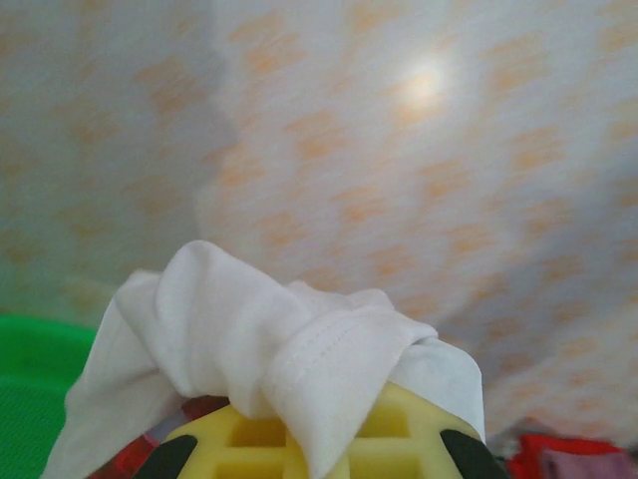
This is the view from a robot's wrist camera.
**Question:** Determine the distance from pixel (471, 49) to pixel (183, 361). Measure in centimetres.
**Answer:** It's about 36.6 centimetres.

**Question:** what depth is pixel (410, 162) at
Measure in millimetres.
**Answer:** Looks like 408 millimetres.

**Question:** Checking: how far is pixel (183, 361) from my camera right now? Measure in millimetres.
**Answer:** It's about 86 millimetres away.

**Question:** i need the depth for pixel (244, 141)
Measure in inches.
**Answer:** Depth: 15.3 inches.

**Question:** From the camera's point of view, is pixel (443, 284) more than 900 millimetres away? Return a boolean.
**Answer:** false

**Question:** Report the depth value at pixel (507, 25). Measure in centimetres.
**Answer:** Pixel (507, 25) sits about 33.5 centimetres away.

